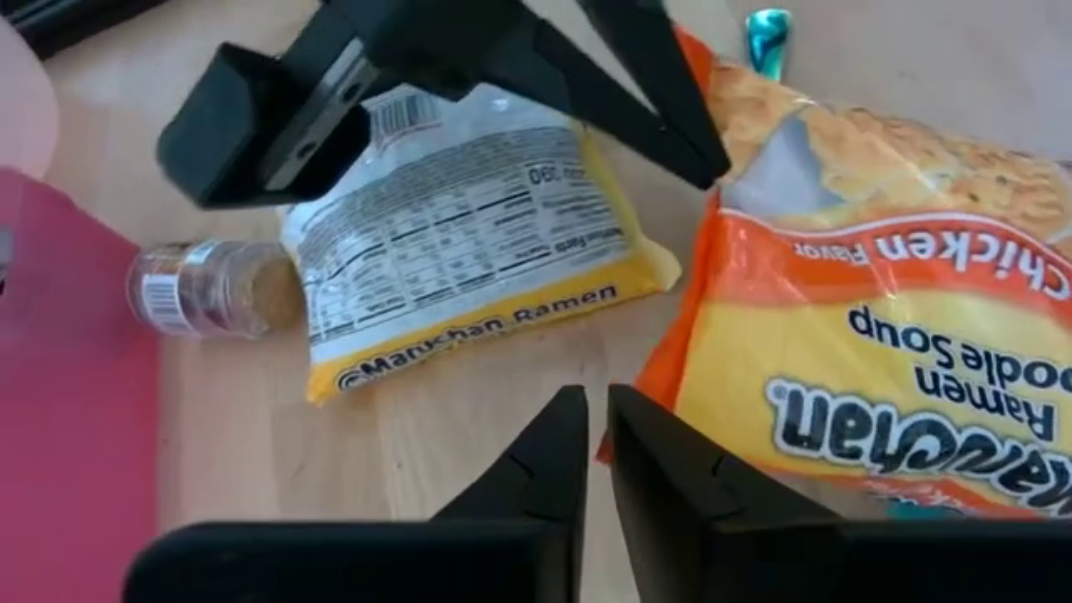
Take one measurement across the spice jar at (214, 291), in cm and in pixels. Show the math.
Actual size ≈ 3.8 cm
Edge pixels: (214, 240), (214, 335)
Size in pixels = 335 - 240 = 95 px
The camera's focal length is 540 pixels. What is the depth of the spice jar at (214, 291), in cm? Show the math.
Distance from the camera = focal length × actual size / size in pixels = 540 × 3.8 / 95 = 21.6 cm
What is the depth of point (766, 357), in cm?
11.4
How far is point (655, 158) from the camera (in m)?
0.122
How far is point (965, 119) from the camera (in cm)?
19.0
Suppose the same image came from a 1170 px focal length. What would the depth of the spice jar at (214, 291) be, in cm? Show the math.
Distance from the camera = focal length × actual size / size in pixels = 1170 × 3.8 / 95 = 46.8 cm
